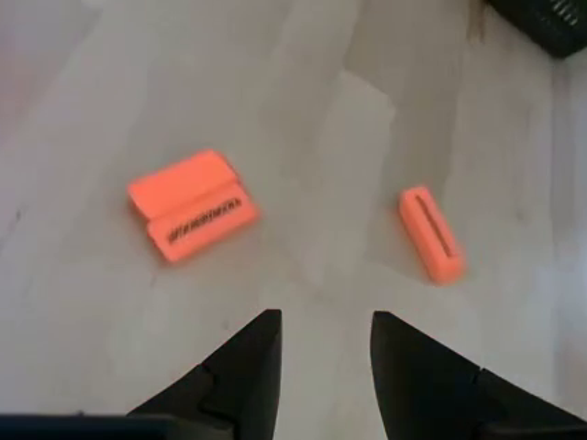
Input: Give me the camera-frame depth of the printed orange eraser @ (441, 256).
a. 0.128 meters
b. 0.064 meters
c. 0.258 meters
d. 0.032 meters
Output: c. 0.258 meters
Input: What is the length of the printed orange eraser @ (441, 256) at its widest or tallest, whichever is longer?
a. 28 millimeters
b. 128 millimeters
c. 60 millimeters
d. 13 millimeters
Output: c. 60 millimeters
